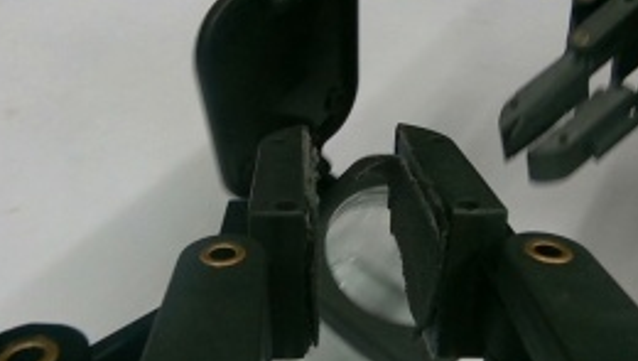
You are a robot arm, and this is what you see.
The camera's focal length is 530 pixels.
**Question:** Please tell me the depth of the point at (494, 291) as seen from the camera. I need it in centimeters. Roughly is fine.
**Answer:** The camera is 8 cm from the point at (494, 291).

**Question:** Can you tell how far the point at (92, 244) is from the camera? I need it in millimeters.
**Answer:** Roughly 266 mm.

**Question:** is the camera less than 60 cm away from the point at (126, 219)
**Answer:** Yes

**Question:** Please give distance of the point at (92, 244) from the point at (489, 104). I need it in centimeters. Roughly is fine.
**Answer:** The distance is about 28 cm.

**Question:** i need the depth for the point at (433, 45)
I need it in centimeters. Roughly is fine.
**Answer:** Roughly 41 cm from the viewpoint.

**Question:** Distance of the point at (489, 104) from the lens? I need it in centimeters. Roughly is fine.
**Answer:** The camera is 38 cm from the point at (489, 104).

